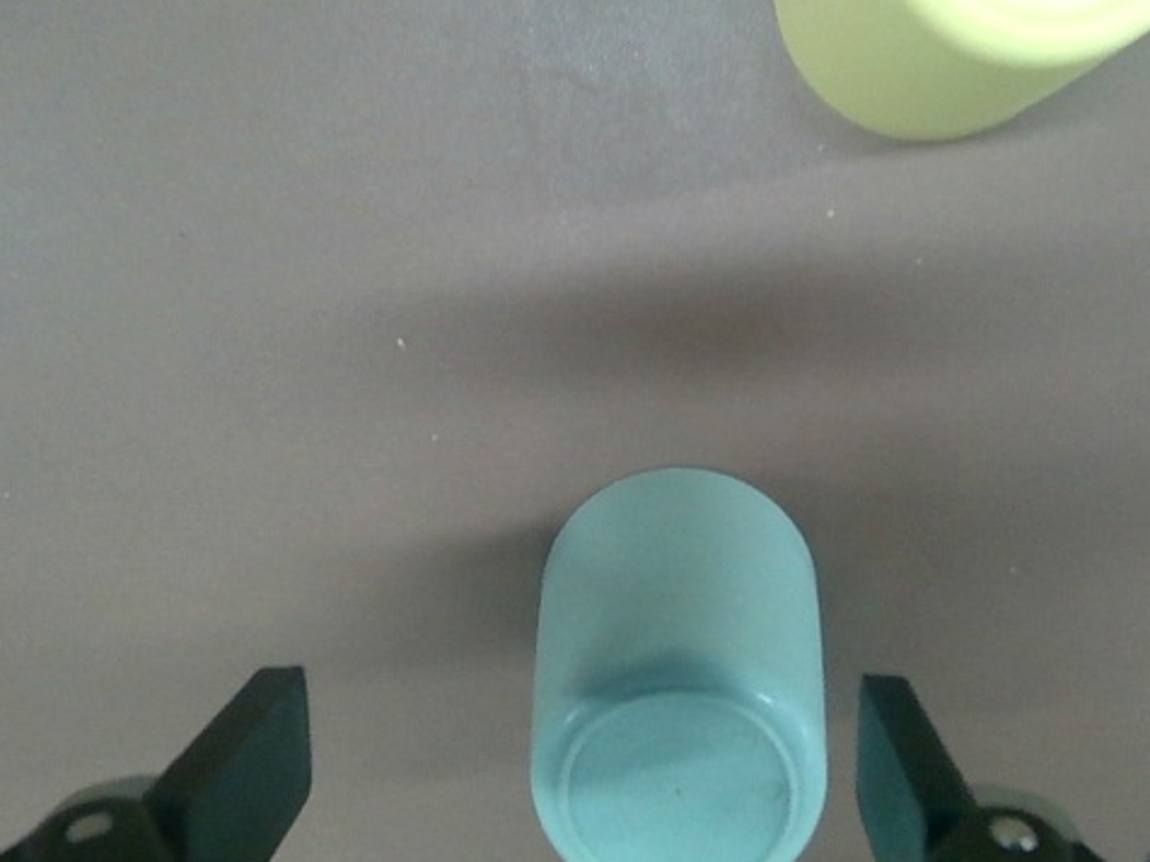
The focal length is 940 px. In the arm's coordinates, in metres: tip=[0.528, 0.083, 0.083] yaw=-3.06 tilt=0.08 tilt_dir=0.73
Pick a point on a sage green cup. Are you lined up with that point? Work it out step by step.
Sage green cup: pixel (677, 715)
Spot straight below the gripper: (600, 659)
Error right in the picture ≈ 0.014 m
Error up in the picture ≈ -0.007 m
Picture right, in the arm's axes = (cos(yaw), sin(yaw)) = (cos(-3.06), sin(-3.06)) = (-0.997, -0.082)
Picture up, in the arm's axes = (-sin(yaw), cos(yaw)) = (0.082, -0.997)
Move = error right · picture right + error up · picture up = 0.014 · (-0.997, -0.082) + (-0.007) · (0.082, -0.997) = (-0.015, 0.006) m
Target = tip + move = (0.528, 0.083) + (-0.015, 0.006) = (0.513, 0.089) m
Distance to move = √((-0.015)² + 0.006²) = 0.016 m
Lined up (within 0.02 m)? 0.016 < 0.02, so yes
